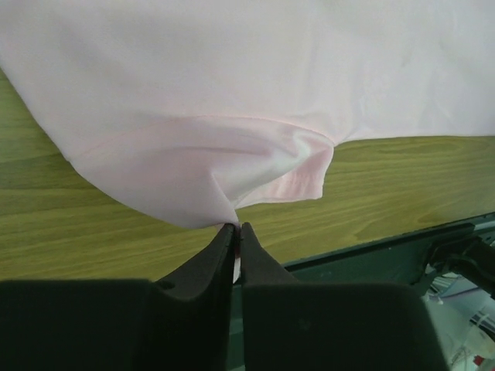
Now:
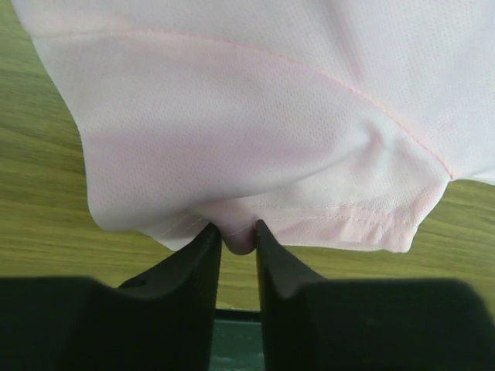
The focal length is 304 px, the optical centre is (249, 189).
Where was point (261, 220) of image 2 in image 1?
moved
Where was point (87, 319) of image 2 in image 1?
on the gripper
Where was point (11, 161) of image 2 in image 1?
[70, 209]
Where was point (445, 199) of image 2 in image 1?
[348, 146]
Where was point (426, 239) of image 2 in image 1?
[349, 177]
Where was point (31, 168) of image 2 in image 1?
[83, 211]
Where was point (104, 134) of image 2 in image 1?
[127, 173]
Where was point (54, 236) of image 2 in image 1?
[104, 255]
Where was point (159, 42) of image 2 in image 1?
[146, 110]
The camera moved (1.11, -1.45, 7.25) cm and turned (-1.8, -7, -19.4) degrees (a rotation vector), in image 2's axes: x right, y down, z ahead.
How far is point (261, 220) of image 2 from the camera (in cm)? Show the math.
In image 1: it moved, so can't triangulate
Estimated depth: about 14.3 cm
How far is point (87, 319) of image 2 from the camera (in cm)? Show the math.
In image 1: it moves with the camera, so can't triangulate
Estimated depth: about 3.8 cm
